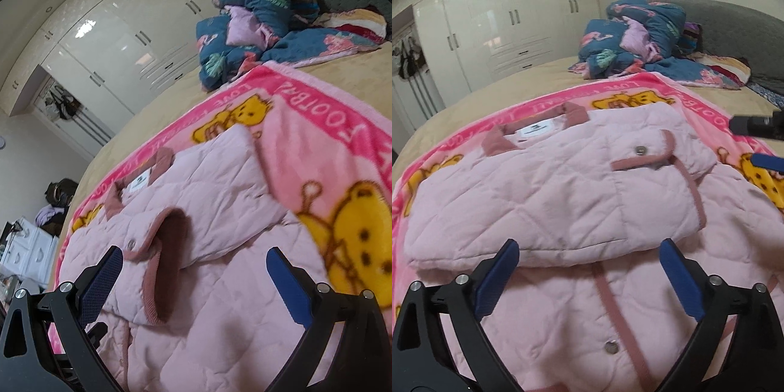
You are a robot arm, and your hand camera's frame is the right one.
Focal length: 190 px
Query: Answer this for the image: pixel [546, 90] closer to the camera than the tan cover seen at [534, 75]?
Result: yes
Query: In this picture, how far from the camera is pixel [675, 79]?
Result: The camera is separated from pixel [675, 79] by 0.588 m.
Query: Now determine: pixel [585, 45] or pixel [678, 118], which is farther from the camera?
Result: Seen from the camera, of pixel [585, 45] and pixel [678, 118] the further one is pixel [585, 45].
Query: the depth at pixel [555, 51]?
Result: Pixel [555, 51] is at a depth of 1.913 m.
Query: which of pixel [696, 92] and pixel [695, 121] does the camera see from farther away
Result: Of pixel [696, 92] and pixel [695, 121], the camera is farther from pixel [696, 92].
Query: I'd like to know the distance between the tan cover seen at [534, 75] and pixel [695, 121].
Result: The straight-line distance between the tan cover seen at [534, 75] and pixel [695, 121] is 1.083 m.
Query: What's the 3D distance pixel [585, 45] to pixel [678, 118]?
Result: Measured point to point, pixel [585, 45] and pixel [678, 118] are 0.802 m apart.
